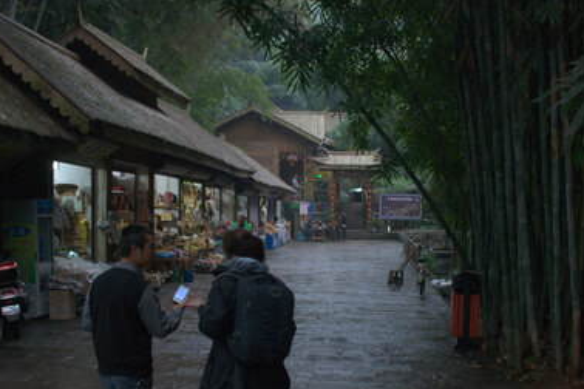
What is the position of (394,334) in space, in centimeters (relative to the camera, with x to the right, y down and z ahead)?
(126, 171, 860)

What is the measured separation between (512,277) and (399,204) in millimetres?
14374

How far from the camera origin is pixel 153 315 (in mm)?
3388

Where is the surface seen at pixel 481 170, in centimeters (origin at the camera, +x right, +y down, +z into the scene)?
(193, -24, 719)

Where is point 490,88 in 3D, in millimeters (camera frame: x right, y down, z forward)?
(1738, -924, 6182)

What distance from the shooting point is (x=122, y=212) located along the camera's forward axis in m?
12.8

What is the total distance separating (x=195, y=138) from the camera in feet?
54.5

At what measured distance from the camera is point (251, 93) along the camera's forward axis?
29.1 metres

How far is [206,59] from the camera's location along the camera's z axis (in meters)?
25.5

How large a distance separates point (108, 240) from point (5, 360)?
529 cm

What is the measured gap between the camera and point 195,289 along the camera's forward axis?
1305cm

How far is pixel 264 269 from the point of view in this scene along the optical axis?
128 inches

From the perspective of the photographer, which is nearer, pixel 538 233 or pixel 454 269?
pixel 538 233

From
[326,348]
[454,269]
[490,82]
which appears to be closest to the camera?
[490,82]

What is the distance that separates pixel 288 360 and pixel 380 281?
25.6ft

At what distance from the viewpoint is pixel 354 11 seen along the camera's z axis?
308 inches

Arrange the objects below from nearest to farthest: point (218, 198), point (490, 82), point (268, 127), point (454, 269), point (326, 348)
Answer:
point (490, 82) → point (326, 348) → point (454, 269) → point (218, 198) → point (268, 127)

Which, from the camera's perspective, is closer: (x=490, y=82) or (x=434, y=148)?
(x=490, y=82)

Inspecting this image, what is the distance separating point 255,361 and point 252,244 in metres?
0.56

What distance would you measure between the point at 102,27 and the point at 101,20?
0.75 feet

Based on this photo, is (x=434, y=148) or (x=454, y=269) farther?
(x=454, y=269)

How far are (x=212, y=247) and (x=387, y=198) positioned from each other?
5890 millimetres

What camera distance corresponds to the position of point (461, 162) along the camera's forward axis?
321 inches
